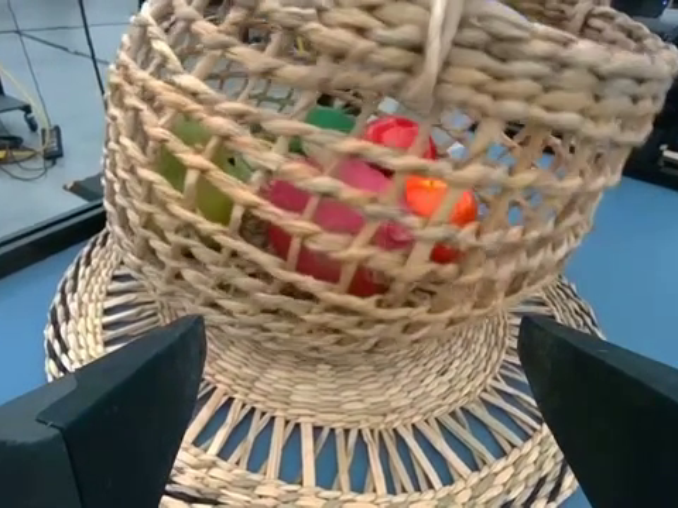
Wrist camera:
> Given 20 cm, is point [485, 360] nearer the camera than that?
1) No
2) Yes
1
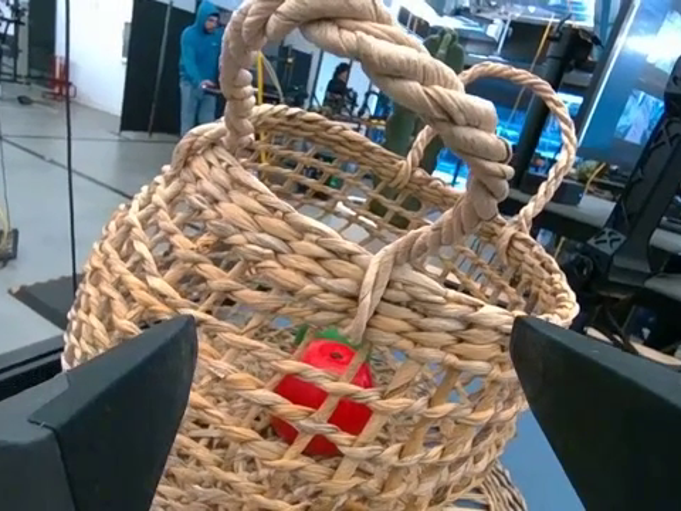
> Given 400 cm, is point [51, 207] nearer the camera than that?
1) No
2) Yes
2
